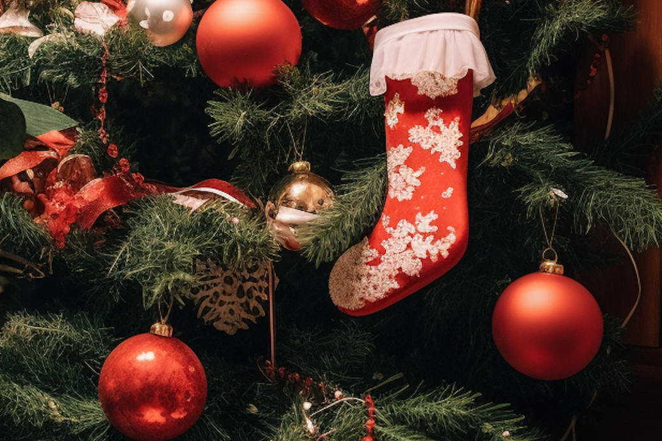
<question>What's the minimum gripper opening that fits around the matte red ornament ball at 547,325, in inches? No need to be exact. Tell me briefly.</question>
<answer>Around 3 inches across.</answer>
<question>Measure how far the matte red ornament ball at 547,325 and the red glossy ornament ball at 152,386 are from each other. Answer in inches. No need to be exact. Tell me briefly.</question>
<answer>Straight line: 11 inches.</answer>
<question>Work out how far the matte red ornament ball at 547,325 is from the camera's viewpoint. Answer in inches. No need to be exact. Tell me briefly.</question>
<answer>The depth is 35 inches.</answer>
